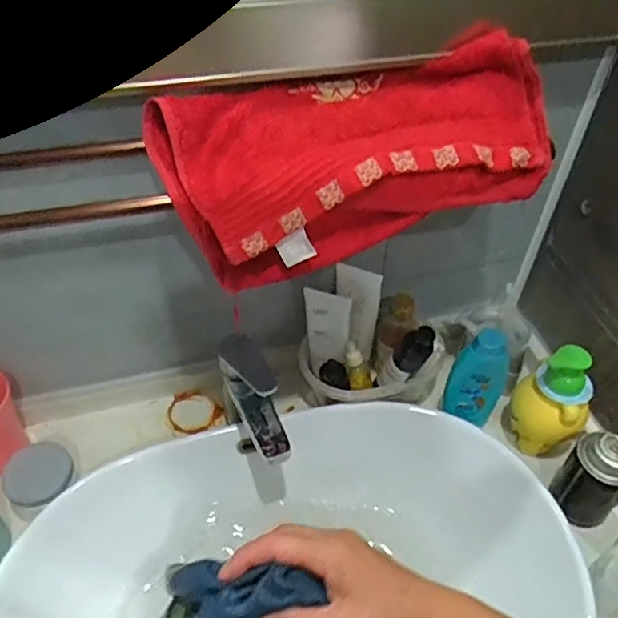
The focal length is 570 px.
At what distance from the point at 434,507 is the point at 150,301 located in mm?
409

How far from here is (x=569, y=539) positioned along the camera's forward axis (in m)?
0.59

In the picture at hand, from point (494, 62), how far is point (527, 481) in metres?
0.43

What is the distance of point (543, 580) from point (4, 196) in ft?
2.16

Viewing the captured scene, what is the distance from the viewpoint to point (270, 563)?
368mm

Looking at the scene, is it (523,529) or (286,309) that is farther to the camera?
(286,309)

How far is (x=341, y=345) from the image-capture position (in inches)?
28.17

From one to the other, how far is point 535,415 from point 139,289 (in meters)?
0.48

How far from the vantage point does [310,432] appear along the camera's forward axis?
0.70 metres

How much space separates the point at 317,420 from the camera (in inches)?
27.69

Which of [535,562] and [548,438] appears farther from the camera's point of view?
[548,438]

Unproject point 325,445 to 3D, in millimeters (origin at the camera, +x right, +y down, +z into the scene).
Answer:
(20, 167, 701)

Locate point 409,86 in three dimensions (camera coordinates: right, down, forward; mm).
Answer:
(89, -197, 509)

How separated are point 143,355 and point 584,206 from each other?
565 millimetres

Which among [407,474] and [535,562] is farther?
[407,474]

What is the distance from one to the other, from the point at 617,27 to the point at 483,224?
0.29 m

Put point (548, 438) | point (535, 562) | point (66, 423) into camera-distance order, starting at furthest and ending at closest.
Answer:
1. point (66, 423)
2. point (548, 438)
3. point (535, 562)

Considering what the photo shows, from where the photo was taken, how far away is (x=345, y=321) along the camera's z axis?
0.70 m

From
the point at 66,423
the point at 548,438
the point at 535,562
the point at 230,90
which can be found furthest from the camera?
the point at 66,423

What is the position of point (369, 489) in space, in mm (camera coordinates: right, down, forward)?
(72, 216, 686)

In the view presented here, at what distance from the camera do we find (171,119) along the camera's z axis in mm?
446

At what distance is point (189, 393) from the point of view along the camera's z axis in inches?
30.76

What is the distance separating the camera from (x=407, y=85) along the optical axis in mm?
510
